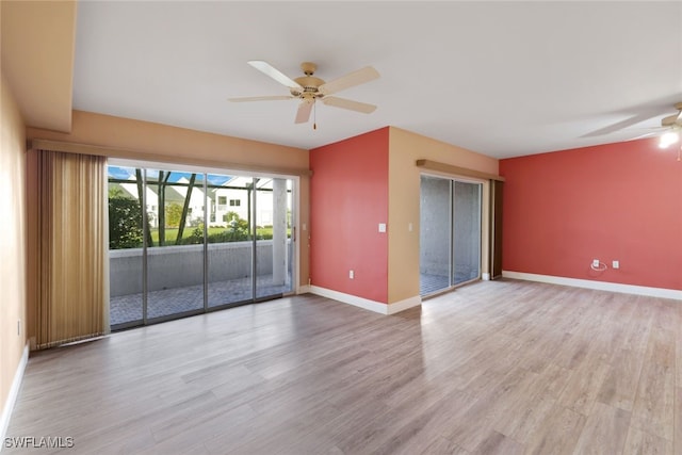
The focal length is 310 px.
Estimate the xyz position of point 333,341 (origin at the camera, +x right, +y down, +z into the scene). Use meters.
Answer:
(-0.09, 1.22, 3.35)

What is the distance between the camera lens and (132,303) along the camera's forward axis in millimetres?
4258

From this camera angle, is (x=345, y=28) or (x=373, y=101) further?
(x=373, y=101)

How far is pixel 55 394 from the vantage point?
2.37 m

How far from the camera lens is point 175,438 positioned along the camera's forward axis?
1897mm

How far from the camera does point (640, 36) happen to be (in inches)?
84.0

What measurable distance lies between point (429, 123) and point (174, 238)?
3.79m

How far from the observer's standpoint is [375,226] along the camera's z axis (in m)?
4.41

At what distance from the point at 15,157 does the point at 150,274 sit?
78.3 inches

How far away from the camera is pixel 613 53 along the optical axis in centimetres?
236

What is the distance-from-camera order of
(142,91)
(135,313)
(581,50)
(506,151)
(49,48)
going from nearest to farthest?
(49,48), (581,50), (142,91), (135,313), (506,151)

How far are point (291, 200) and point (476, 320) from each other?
3.37 metres

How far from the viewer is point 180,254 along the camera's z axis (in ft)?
14.5

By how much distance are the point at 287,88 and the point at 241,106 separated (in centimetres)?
75

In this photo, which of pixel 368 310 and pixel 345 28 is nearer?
pixel 345 28

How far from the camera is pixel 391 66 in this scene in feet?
8.37

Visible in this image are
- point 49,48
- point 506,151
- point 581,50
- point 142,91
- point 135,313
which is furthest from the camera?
point 506,151

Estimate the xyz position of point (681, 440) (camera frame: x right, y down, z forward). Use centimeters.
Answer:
(202, 127, 185)

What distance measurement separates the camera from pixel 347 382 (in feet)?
8.33

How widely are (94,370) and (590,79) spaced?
513 cm

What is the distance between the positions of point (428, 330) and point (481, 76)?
8.88 feet

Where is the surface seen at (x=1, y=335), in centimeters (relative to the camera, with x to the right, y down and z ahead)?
(-220, 70, 202)
